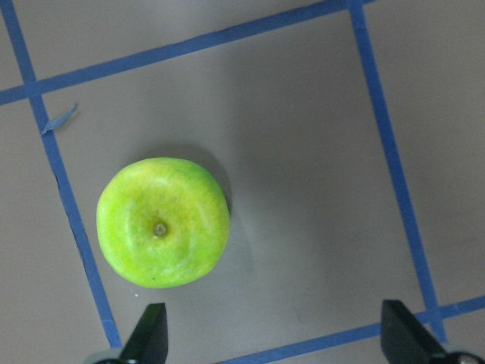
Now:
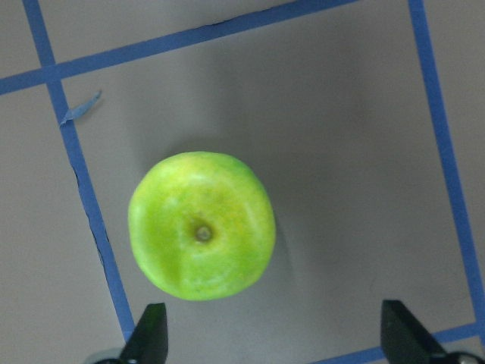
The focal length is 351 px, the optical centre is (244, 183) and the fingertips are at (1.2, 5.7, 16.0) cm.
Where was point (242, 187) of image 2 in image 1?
[194, 189]
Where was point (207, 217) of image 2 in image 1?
[162, 215]
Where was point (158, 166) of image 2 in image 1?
[123, 171]
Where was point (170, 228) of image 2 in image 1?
[130, 225]
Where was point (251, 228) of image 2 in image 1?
[201, 225]
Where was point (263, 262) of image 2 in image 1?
[213, 255]
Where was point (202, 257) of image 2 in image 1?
[158, 250]
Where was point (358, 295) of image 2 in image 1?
[313, 285]
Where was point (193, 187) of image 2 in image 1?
[151, 189]
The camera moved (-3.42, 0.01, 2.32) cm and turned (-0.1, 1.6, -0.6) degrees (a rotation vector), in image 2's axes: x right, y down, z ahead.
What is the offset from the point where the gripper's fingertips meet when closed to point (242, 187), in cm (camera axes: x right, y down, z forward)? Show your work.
Match in image 1: (194, 189)
Lens distortion: small
Without the rotation = (194, 189) rotated by (0.1, -1.6, 0.6) degrees = (184, 188)
Parallax in x = 184 − 242 = -58 px
Pixels from centre = 184 − 244 = -60 px
Depth = (focal length × move right − pixels from centre × move ahead) / parallax = (351 × (-3.42) − (-60) × 2.32) / (-58) = (-1200.42 − (-139.2)) / (-58) = -1061.22 / (-58) = 18.3 cm
Right of the camera = (x − centre x) × depth / focal length = (242 − 244) × 18.3 / 351 = -0.1 cm
Down from the camera = (y − centre y) × depth / focal length = (187 − 183) × 18.3 / 351 = 0.2 cm
Offset = (right, down, depth) − fingertips = (-0.1, 0.2, 18.3) − (1.2, 5.7, 16.0) = (-1.3, -5.5, 2.3) cm
Would the fingertips close on that exact spot? no
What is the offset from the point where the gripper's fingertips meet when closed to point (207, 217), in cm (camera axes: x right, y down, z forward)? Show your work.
Match in image 1: (162, 215)
Lens distortion: small
Without the rotation = (162, 215) rotated by (0.1, -1.6, 0.6) degrees = (151, 214)
Parallax in x = 151 − 207 = -56 px
Pixels from centre = 151 − 244 = -93 px
Depth = (focal length × move right − pixels from centre × move ahead) / parallax = (351 × (-3.42) − (-93) × 2.32) / (-56) = (-1200.42 − (-215.76)) / (-56) = -984.66 / (-56) = 17.6 cm
Right of the camera = (x − centre x) × depth / focal length = (207 − 244) × 17.6 / 351 = -1.9 cm
Down from the camera = (y − centre y) × depth / focal length = (217 − 183) × 17.6 / 351 = 1.7 cm
Offset = (right, down, depth) − fingertips = (-1.9, 1.7, 17.6) − (1.2, 5.7, 16.0) = (-3.1, -4.0, 1.6) cm
Would the fingertips close on that exact spot? no
